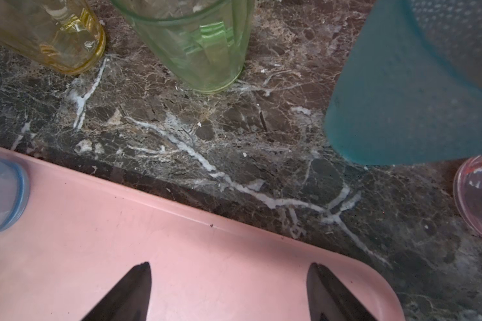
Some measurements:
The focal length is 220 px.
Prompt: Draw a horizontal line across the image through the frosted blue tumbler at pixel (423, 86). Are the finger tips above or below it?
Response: Below.

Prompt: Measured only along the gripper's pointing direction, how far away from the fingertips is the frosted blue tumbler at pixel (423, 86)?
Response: ~0.7 centimetres.

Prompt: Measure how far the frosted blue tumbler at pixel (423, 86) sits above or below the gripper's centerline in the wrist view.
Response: Up by 7.4 centimetres.

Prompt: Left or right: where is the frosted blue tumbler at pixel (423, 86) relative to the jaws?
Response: Right.

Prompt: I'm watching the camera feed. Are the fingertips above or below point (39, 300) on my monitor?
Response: Above.

